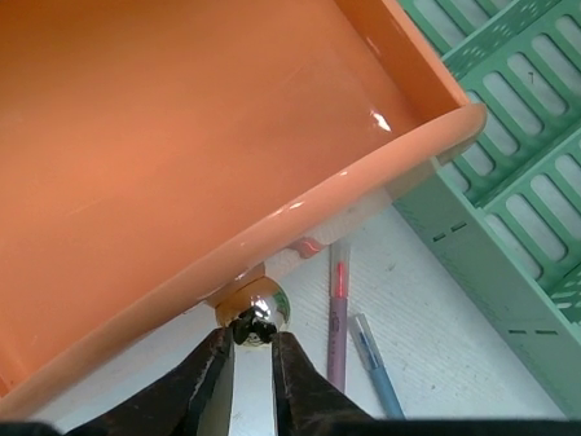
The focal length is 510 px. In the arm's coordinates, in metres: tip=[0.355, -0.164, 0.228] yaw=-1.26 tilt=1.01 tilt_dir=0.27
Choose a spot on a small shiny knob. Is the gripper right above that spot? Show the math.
Small shiny knob: at (260, 308)
Spot straight below the gripper: (251, 341)
Gap right in the picture ~ 0.003 m
Gap up in the picture ~ 0.010 m
Picture right, in the arm's axes = (cos(yaw), sin(yaw)) = (cos(-1.26), sin(-1.26)) = (0.306, -0.952)
Picture up, in the arm's axes = (-sin(yaw), cos(yaw)) = (0.952, 0.306)
Move = gap right * picture right + gap up * picture up = 0.003 * (0.306, -0.952) + 0.010 * (0.952, 0.306) = (0.010, 0.000) m
Target = tip + move = (0.355, -0.164) + (0.010, 0.000) = (0.365, -0.164) m
Distance to move = sqrt(0.010**2 + 0.000**2) = 0.010 m
Lined up (within 0.02 m)? 0.010 < 0.02, so yes
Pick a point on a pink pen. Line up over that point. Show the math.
Pink pen: at (338, 320)
Spot straight below the gripper: (251, 341)
Gap right in the picture ~ 0.062 m
Gap up in the picture ~ 0.017 m
Picture right, in the arm's axes = (cos(yaw), sin(yaw)) = (cos(-1.26), sin(-1.26)) = (0.306, -0.952)
Picture up, in the arm's axes = (-sin(yaw), cos(yaw)) = (0.952, 0.306)
Move = gap right * picture right + gap up * picture up = 0.062 * (0.306, -0.952) + 0.017 * (0.952, 0.306) = (0.035, -0.054) m
Target = tip + move = (0.355, -0.164) + (0.035, -0.054) = (0.390, -0.218) m
Distance to move = sqrt(0.035**2 + (-0.054)**2) = 0.064 m
Lined up already (within 0.02 m)? 0.064 >= 0.02, so no
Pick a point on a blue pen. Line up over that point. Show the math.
Blue pen: at (377, 371)
Spot straight below the gripper: (251, 341)
Gap right in the picture ~ 0.088 m
Gap up in the picture ~ -0.019 m
Picture right, in the arm's axes = (cos(yaw), sin(yaw)) = (cos(-1.26), sin(-1.26)) = (0.306, -0.952)
Picture up, in the arm's axes = (-sin(yaw), cos(yaw)) = (0.952, 0.306)
Move = gap right * picture right + gap up * picture up = 0.088 * (0.306, -0.952) + (-0.019) * (0.952, 0.306) = (0.009, -0.090) m
Target = tip + move = (0.355, -0.164) + (0.009, -0.090) = (0.364, -0.254) m
Distance to move = sqrt(0.009**2 + (-0.090)**2) = 0.090 m
Lined up already (within 0.02 m)? 0.090 >= 0.02, so no
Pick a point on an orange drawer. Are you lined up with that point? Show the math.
Orange drawer: at (126, 152)
Spot straight below the gripper: (251, 341)
Gap right in the picture ~ -0.045 m
Gap up in the picture ~ 0.067 m
Picture right, in the arm's axes = (cos(yaw), sin(yaw)) = (cos(-1.26), sin(-1.26)) = (0.306, -0.952)
Picture up, in the arm's axes = (-sin(yaw), cos(yaw)) = (0.952, 0.306)
Move = gap right * picture right + gap up * picture up = -0.045 * (0.306, -0.952) + 0.067 * (0.952, 0.306) = (0.050, 0.063) m
Target = tip + move = (0.355, -0.164) + (0.050, 0.063) = (0.405, -0.101) m
Distance to move = sqrt(0.050**2 + 0.063**2) = 0.080 m
Lined up (within 0.02 m)? 0.080 >= 0.02, so no
